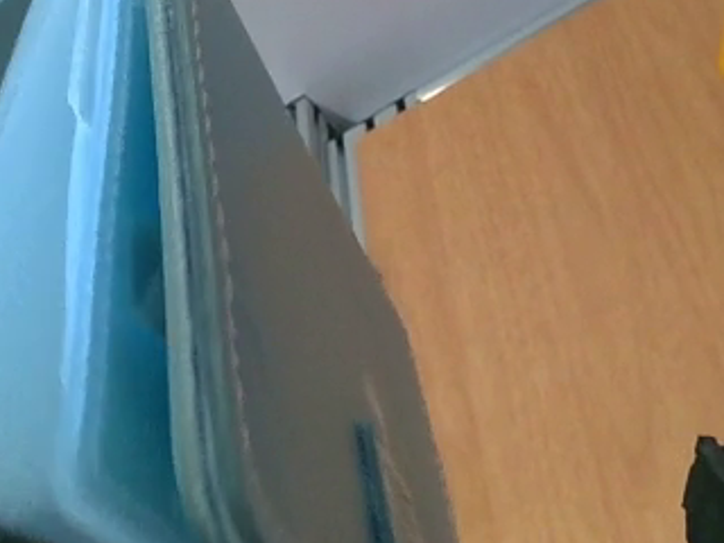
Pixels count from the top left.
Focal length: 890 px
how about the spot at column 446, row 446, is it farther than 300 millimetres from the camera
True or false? true
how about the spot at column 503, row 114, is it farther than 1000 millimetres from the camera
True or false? false
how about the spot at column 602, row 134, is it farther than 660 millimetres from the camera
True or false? false
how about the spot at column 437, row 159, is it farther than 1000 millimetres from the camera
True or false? false
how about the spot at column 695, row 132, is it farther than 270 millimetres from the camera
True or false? true
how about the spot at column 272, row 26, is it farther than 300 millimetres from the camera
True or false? true
